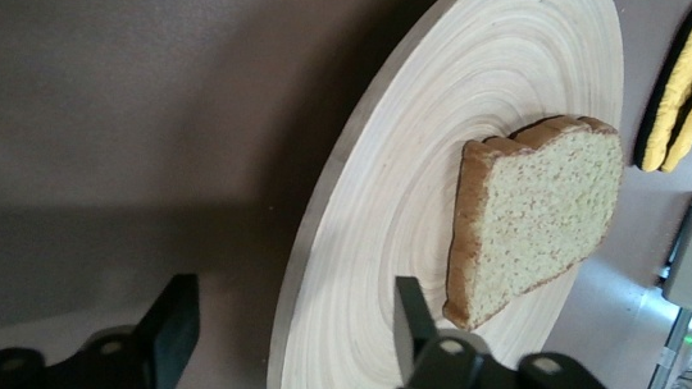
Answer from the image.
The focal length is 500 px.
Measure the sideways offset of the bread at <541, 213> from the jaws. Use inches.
5.7 in to the right.
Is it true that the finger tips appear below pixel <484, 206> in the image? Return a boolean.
True.
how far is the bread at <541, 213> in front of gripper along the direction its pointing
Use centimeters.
About 14.7 cm.
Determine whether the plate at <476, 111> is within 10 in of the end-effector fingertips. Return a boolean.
True
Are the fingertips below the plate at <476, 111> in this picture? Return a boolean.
True.
